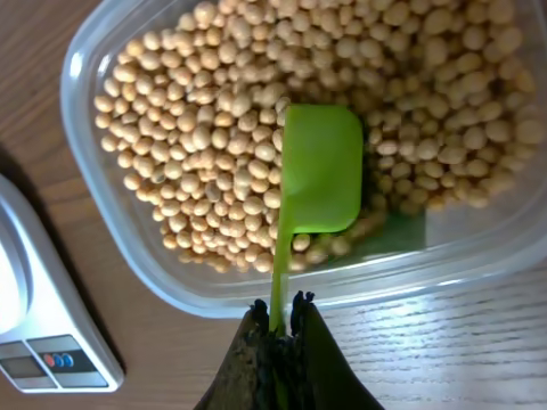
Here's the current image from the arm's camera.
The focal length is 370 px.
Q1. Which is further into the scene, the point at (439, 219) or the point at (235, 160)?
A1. the point at (235, 160)

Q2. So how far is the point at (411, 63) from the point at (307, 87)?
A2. 3.2cm

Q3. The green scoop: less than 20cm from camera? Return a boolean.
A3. true

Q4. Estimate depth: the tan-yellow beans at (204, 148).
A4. 13.3cm

